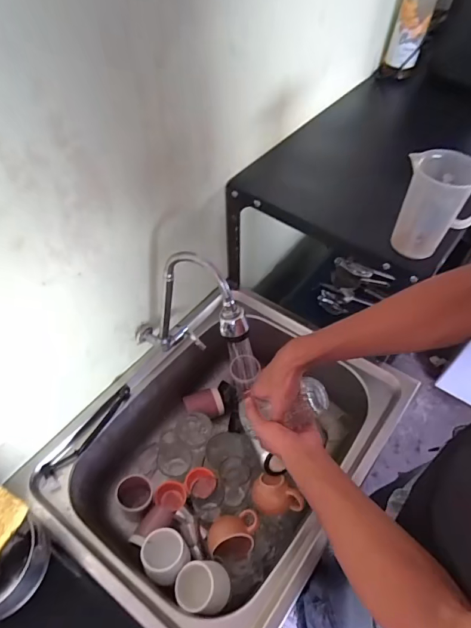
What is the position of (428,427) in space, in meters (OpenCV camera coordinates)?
(0.761, 0.454, 1.529)

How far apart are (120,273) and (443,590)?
580 millimetres

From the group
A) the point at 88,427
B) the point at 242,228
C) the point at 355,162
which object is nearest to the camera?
the point at 88,427

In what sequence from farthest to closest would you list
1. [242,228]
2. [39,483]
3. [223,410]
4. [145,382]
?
[242,228] > [223,410] > [145,382] > [39,483]

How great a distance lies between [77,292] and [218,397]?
433 mm

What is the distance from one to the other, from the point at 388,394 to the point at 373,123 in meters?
0.667

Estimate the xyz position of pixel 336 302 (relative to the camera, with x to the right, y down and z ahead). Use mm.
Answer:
(260, -24, 1039)

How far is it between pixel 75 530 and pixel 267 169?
0.772 meters

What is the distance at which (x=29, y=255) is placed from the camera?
49.3 centimetres

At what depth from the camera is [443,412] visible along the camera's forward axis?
1.576 metres

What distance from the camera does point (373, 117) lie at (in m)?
1.029

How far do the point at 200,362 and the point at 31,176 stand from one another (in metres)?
0.540

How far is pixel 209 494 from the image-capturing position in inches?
30.31

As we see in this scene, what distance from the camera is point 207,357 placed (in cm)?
92.1

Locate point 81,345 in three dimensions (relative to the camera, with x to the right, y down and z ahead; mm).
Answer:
(-259, 57, 666)

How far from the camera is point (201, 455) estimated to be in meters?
0.862

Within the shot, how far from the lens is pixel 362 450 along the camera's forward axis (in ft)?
2.274

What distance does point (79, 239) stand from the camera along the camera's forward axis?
0.556 metres

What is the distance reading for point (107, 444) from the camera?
2.403ft

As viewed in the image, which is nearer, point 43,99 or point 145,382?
point 43,99

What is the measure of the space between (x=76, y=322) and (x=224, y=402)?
1.358 feet

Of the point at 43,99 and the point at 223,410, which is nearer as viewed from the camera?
the point at 43,99

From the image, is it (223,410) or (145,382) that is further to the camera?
(223,410)
